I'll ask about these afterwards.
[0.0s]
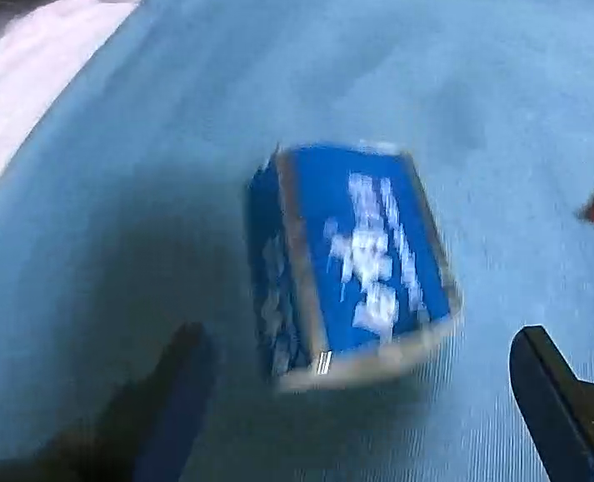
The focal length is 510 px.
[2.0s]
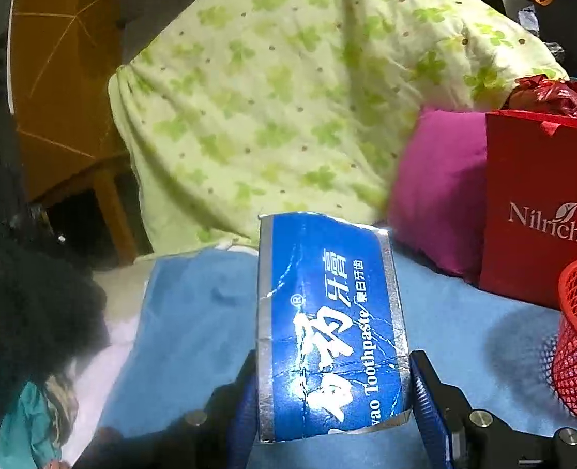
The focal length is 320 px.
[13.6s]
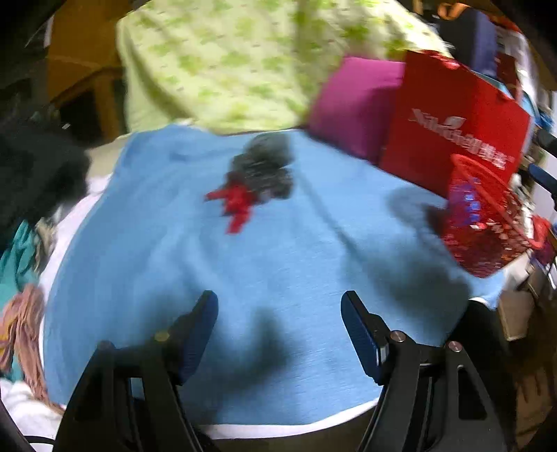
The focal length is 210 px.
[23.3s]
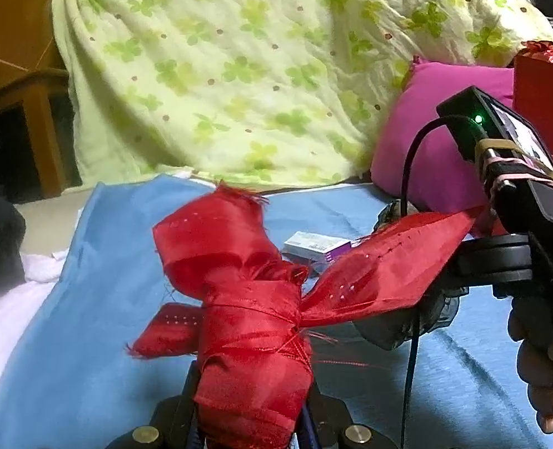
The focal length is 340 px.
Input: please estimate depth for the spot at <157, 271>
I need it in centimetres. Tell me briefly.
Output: Estimated at 50.1 cm.
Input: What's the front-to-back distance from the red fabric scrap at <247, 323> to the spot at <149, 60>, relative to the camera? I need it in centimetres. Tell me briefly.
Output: Around 82.1 cm deeper.
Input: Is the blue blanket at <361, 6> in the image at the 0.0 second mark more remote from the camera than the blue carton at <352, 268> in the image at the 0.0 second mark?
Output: Yes
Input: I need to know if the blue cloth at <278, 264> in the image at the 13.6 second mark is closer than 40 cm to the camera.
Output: Yes
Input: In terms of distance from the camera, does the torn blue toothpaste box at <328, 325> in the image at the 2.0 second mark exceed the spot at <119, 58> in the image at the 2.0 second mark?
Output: No
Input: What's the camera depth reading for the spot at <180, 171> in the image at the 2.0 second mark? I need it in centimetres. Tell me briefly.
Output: Roughly 102.1 cm from the viewpoint.
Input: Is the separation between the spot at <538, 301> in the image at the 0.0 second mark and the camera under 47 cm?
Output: Yes
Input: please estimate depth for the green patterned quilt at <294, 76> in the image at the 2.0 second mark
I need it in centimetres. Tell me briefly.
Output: 103.9 cm or so.
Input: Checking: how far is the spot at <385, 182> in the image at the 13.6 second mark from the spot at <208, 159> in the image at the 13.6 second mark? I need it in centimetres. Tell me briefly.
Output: Close to 45.7 cm.
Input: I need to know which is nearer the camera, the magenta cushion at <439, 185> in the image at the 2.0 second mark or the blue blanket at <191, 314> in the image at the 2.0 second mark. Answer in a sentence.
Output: The magenta cushion is closer to the camera.
